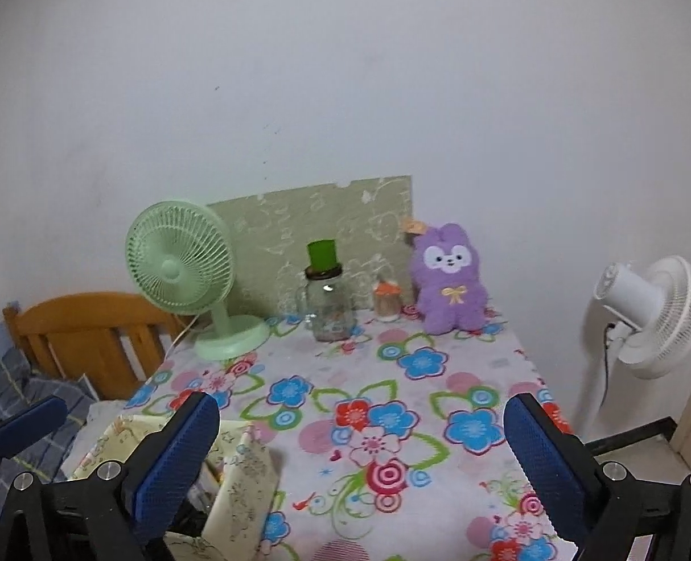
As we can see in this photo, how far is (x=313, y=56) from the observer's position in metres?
0.615

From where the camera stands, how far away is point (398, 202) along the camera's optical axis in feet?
2.334

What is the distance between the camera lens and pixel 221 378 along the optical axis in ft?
1.938

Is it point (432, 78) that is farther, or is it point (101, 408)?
point (101, 408)

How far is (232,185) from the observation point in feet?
2.377

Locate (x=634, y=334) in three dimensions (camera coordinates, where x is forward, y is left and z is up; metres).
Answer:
(0.572, -0.638, -0.111)

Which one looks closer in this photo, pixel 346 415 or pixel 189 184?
pixel 346 415

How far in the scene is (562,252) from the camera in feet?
2.316

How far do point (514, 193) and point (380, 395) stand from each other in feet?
1.667

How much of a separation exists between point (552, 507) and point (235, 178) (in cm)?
77.2

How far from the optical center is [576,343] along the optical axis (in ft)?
2.557

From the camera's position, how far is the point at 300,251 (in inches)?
30.16

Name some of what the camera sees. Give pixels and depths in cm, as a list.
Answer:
- white floor fan [648, 317]: 53.2 cm

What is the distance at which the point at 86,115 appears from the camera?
0.674m

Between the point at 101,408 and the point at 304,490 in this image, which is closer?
the point at 304,490

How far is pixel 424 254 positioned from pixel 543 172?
0.336 meters

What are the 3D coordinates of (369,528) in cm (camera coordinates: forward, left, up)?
(28.7, -2.1, -24.7)

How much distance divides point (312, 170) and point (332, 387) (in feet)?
1.427
